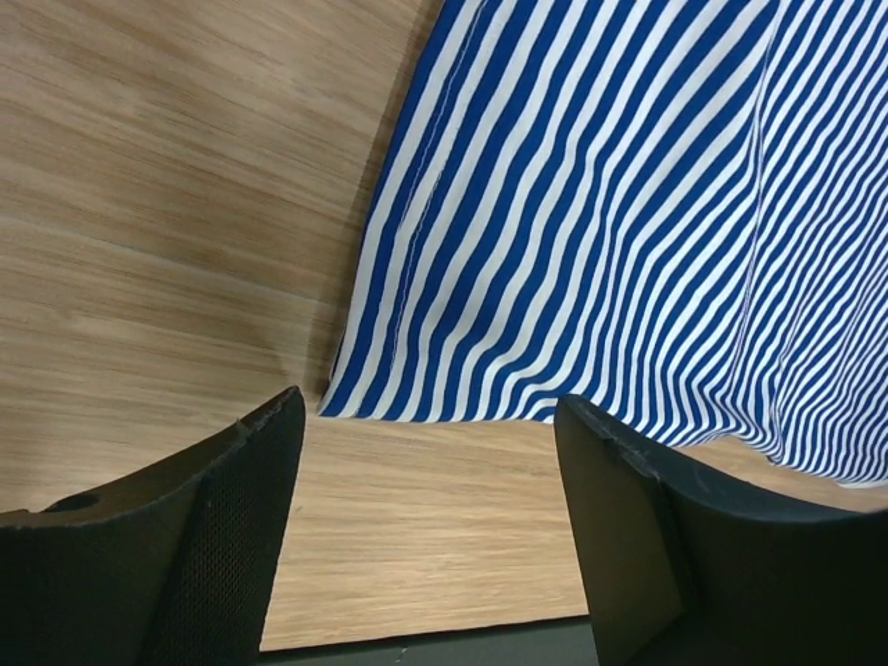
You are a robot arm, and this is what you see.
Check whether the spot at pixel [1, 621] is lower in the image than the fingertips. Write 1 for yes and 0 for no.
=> 1
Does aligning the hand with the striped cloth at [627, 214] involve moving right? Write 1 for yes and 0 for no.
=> 1
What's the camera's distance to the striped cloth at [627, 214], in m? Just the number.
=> 0.183
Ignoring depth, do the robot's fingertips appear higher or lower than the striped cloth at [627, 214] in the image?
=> lower
